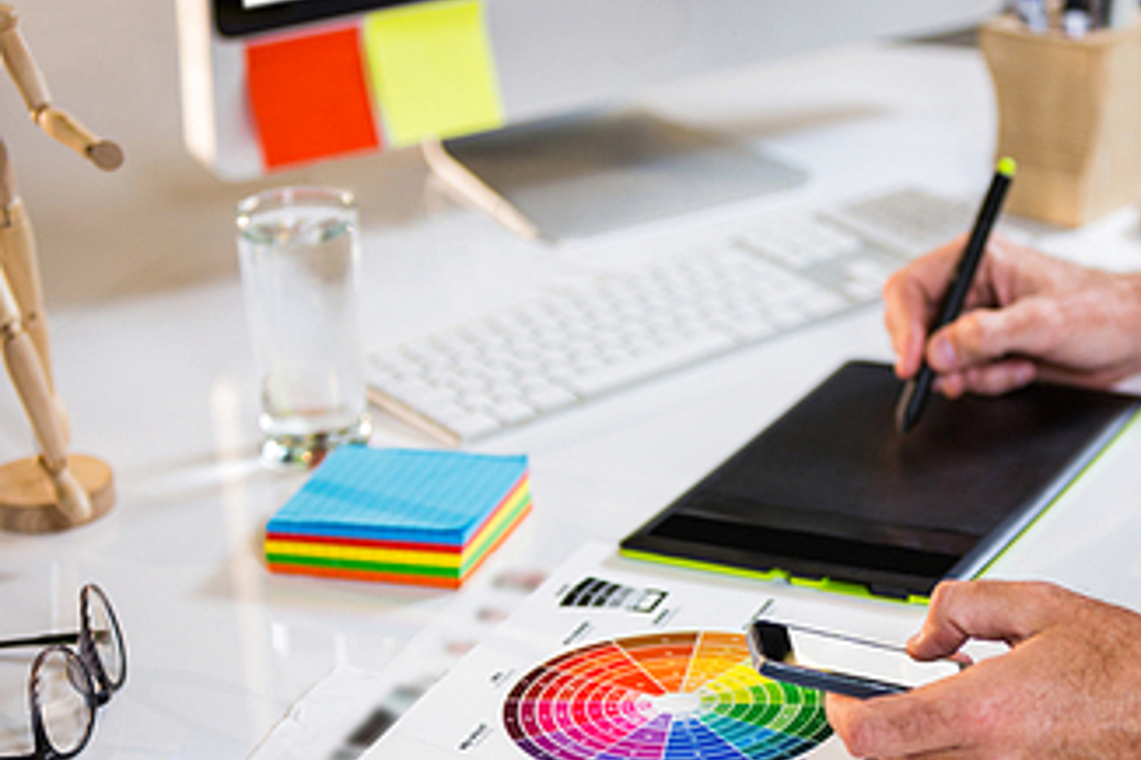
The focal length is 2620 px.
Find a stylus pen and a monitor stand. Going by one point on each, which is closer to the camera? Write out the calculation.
Stylus pen: pixel (957, 295), depth ≈ 138.0 cm
Monitor stand: pixel (600, 173), depth ≈ 167.6 cm
Comparison: 138.0 < 167.6
Closer: stylus pen
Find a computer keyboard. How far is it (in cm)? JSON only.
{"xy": [656, 316], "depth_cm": 144.1}
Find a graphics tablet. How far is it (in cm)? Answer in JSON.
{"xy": [887, 481], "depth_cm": 127.6}
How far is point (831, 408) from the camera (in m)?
1.354
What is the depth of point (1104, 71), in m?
1.603
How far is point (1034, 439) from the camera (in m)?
1.327
